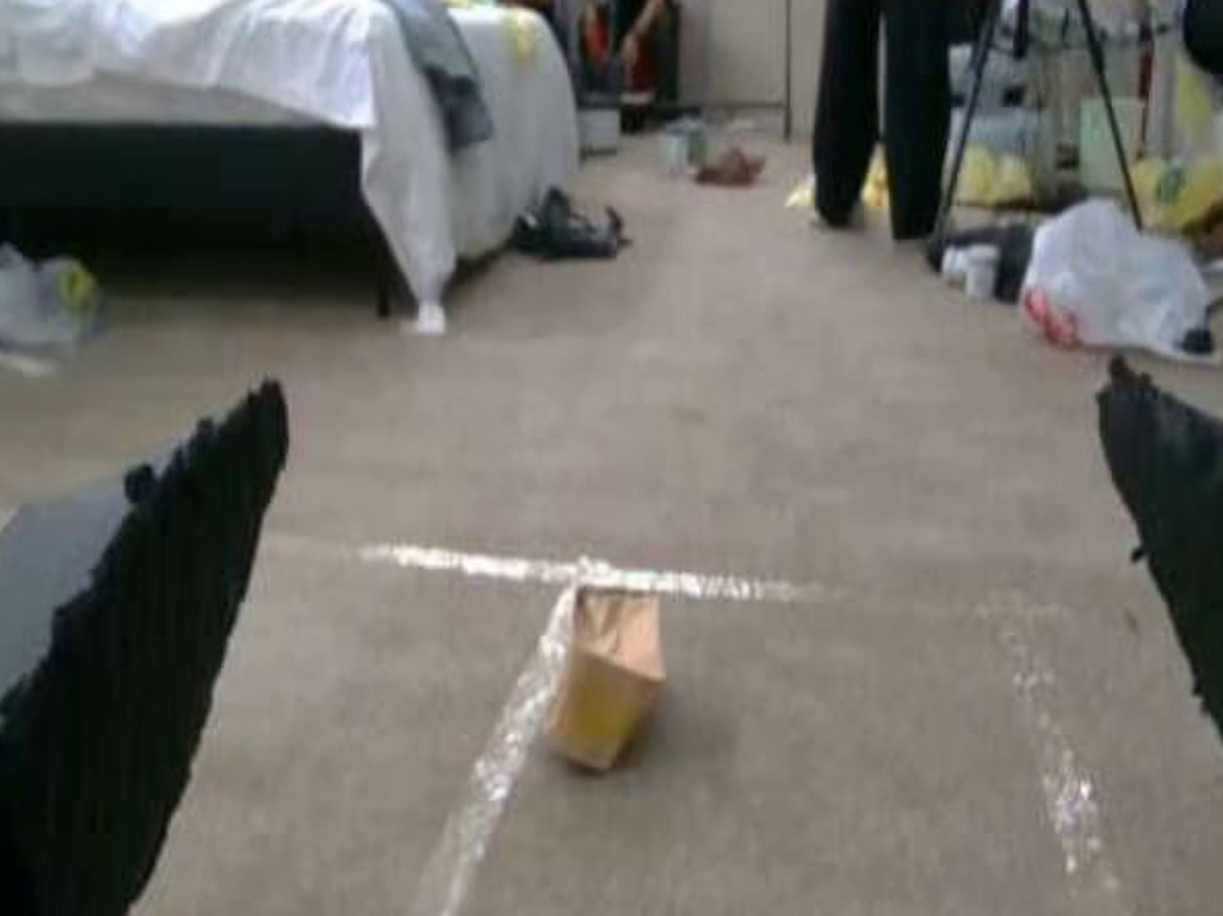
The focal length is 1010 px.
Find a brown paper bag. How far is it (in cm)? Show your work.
Position in the image: (613, 681)
Opposite edges: (565, 670), (661, 691)
Apparent size = √((661 - 565)² + (691 - 670)²) = 98 px
Real size ≈ 9.0 cm
Depth = focal length × real size / apparent size = 1010 × 9.0 / 98 = 92.8 cm
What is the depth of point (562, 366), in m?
1.984
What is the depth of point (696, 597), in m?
1.199
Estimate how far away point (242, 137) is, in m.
2.283
